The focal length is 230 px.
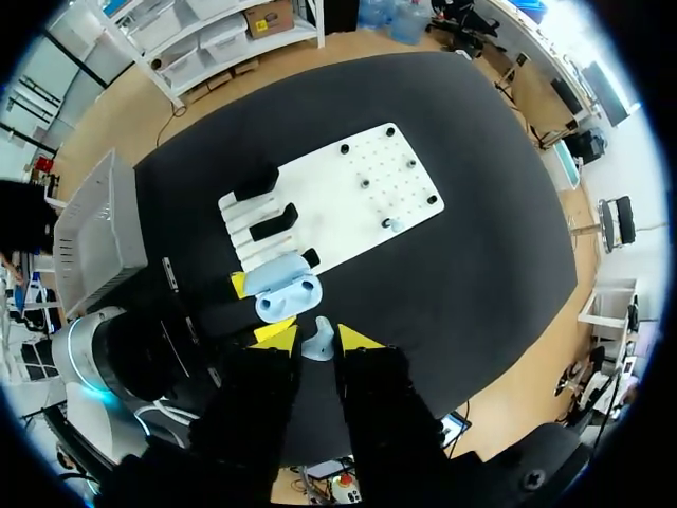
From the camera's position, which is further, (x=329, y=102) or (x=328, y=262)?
(x=329, y=102)

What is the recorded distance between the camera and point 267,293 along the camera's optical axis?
15.2cm

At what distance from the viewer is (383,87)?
12.50 inches

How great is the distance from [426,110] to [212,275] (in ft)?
1.466

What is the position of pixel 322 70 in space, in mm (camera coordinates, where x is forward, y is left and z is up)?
(325, 6, 333)

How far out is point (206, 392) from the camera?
279 mm

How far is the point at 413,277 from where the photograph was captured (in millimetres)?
292

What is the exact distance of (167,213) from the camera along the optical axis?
30.8cm

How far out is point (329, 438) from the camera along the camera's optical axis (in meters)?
0.271

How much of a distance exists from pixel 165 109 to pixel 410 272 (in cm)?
196.9

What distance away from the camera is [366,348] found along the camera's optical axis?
0.088 metres

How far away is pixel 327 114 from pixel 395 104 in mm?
121

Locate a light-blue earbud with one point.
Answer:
(317, 342)

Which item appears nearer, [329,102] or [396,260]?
[396,260]

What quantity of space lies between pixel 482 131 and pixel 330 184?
1.070 feet

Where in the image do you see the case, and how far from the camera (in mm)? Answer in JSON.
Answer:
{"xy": [285, 291], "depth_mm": 151}

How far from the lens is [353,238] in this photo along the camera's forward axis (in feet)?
0.956

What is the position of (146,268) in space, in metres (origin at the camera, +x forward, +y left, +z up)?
(0.301, 0.315, -0.037)
